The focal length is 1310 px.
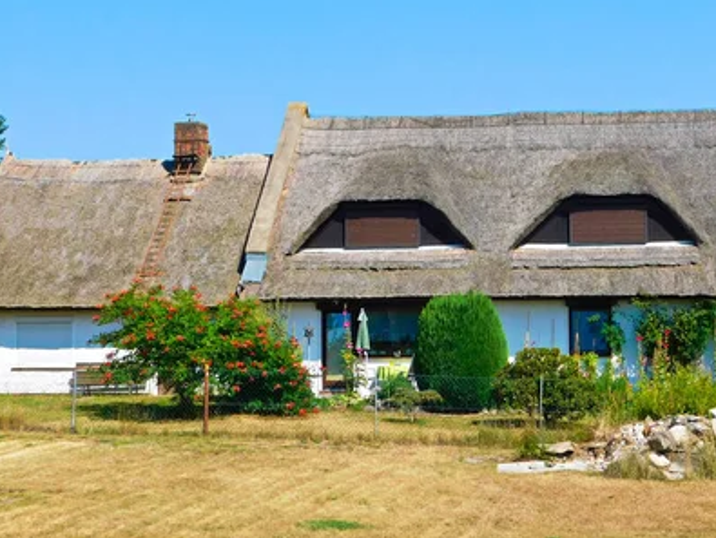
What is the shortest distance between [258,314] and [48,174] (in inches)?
458

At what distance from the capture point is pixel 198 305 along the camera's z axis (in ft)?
74.6

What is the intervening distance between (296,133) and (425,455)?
15.0 m

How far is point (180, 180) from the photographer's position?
32.4m

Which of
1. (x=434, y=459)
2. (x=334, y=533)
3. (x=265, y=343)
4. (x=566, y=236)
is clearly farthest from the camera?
(x=566, y=236)

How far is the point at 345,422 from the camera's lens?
71.1 feet

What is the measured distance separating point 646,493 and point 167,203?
1887cm

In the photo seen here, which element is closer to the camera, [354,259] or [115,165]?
[354,259]

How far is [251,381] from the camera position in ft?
73.4

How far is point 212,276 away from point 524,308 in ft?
22.9

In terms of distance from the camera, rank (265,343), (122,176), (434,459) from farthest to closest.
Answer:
(122,176), (265,343), (434,459)

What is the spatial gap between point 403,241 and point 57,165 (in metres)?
10.3

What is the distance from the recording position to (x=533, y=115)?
102 ft

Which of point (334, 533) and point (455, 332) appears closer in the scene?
point (334, 533)

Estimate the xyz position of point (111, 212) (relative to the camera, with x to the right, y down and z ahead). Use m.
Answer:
(-5.89, -1.35, 31.61)

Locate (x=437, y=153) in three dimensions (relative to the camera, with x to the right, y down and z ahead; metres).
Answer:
(1.86, -2.71, 30.48)

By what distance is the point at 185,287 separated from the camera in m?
29.0

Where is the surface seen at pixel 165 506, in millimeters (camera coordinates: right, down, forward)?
(-2027, 2510, 13986)

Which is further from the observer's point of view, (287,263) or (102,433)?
(287,263)

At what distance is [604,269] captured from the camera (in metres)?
27.0

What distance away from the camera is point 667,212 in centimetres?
2751

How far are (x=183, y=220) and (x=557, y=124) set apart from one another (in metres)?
9.11

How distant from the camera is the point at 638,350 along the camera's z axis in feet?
86.9
